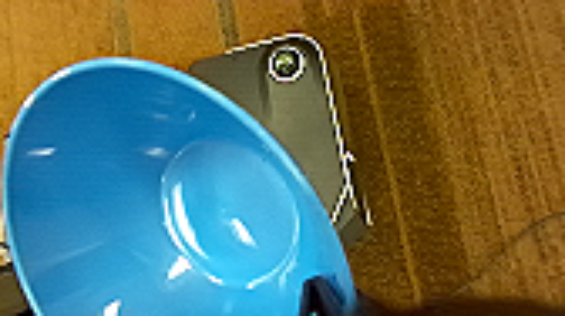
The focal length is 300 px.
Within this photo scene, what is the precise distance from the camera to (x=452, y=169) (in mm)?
653

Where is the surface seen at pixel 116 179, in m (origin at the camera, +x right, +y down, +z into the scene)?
(-0.094, 0.012, 0.172)

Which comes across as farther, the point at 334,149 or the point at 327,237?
the point at 334,149

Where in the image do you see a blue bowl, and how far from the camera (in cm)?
(159, 203), 18.6 cm

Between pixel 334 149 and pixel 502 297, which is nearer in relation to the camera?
pixel 334 149

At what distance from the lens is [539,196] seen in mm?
616

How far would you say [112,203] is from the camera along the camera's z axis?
17.5 cm

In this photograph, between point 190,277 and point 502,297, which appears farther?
point 502,297

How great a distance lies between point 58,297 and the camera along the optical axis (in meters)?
0.16

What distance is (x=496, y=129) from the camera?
0.64 meters

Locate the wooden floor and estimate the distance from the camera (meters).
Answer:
[472, 126], 0.647 meters

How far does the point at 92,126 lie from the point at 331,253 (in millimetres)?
129

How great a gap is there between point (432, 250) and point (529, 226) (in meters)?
0.19

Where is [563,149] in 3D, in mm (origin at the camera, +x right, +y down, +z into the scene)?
(567, -17, 611)

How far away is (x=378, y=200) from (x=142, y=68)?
640 millimetres

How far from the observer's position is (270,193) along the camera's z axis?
156mm

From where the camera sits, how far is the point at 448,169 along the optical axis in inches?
25.75

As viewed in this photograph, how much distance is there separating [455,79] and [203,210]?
0.67 m

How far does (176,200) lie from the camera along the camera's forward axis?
185mm
